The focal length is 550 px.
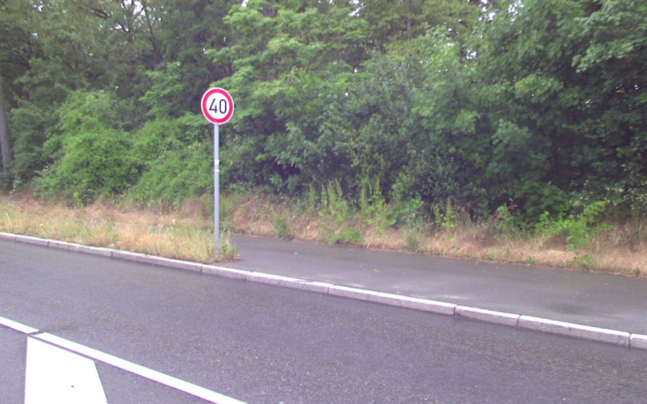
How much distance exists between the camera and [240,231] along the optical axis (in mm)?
13941

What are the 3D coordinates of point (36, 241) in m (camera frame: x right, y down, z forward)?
(-5.97, 0.81, 11.18)

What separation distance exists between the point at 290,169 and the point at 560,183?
7.22 metres

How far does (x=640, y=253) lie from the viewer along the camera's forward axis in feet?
34.2

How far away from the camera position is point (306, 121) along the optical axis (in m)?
14.4

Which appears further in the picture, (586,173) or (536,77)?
(586,173)

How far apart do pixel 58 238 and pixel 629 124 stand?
11584 millimetres

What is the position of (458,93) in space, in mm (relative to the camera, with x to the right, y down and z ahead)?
(2925, -2300, 12100)

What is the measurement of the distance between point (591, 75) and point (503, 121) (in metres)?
2.67

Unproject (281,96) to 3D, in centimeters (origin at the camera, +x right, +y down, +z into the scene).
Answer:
(-117, -284, 1501)

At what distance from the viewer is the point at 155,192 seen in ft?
60.1

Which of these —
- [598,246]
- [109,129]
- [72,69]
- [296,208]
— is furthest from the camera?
[72,69]

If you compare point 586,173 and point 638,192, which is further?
point 586,173

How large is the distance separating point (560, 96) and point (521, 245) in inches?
117

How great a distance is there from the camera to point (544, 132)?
1173 centimetres

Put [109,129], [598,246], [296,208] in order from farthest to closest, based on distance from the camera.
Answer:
[109,129] → [296,208] → [598,246]

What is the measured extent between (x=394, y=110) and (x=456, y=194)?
2.67 m

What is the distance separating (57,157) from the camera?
21.8 m

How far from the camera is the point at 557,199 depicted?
11.7 metres

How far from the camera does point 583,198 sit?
1134cm

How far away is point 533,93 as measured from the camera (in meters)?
11.1

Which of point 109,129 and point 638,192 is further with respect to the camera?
point 109,129

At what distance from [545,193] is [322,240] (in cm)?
480
